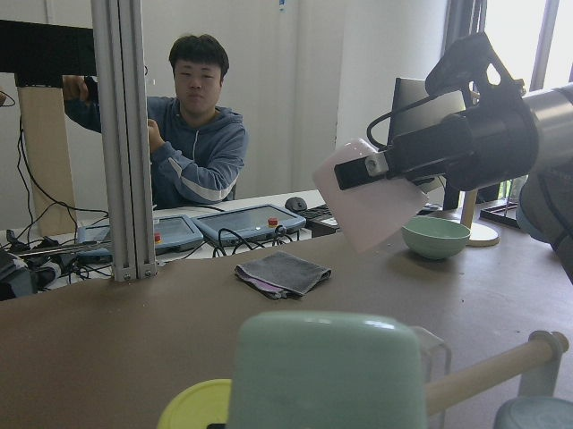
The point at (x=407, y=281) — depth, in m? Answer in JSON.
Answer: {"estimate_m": 0.720}
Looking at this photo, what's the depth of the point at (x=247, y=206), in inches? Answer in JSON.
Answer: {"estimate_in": 54.8}
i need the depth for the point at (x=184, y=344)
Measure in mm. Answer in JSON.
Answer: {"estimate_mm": 517}
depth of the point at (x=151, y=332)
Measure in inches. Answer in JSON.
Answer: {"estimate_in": 21.2}
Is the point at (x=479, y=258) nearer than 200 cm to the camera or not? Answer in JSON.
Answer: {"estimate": true}
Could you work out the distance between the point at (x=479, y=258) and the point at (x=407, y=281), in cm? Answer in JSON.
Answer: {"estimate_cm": 21.2}
